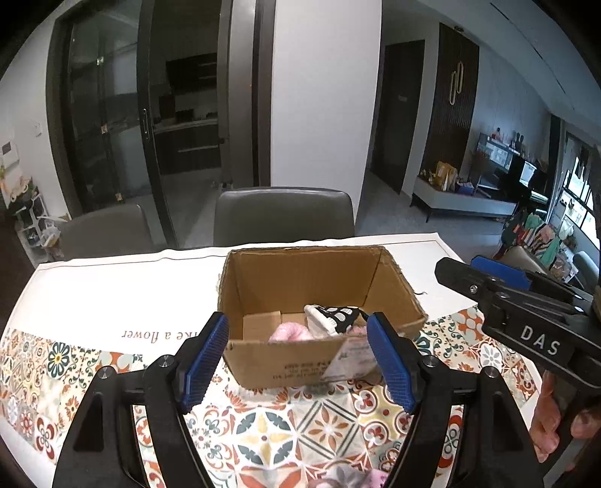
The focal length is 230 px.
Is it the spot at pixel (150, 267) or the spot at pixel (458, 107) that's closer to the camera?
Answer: The spot at pixel (150, 267) is closest.
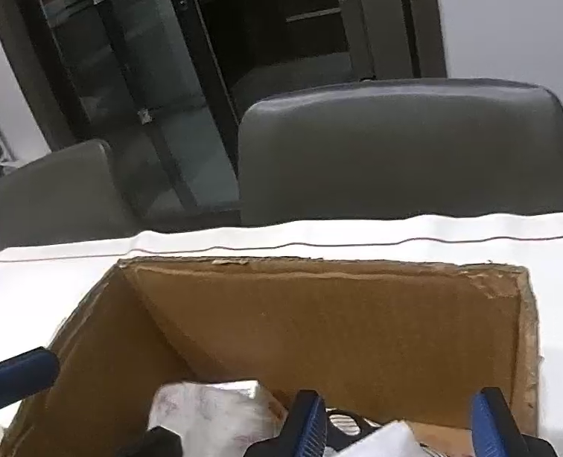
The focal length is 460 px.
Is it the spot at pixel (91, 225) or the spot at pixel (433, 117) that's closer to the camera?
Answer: The spot at pixel (433, 117) is closest.
